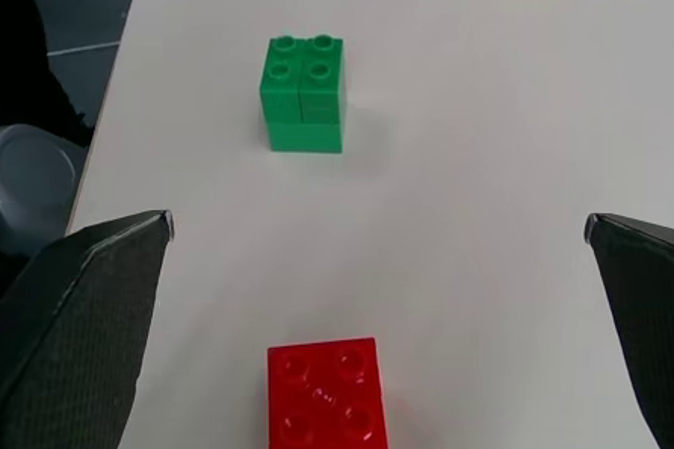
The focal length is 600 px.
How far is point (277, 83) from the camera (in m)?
0.222
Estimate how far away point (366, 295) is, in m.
0.209
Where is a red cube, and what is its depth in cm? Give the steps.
Pixel: (327, 421)
Opposite edges: (269, 417), (381, 406)
Size in pixels = √((381 - 269)² + (417 - 406)²) = 113 px
Actual size ≈ 2.9 cm
Distance from the camera = focal length × actual size / size in pixels = 600 × 2.9 / 113 = 15.4 cm
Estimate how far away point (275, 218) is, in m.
0.232
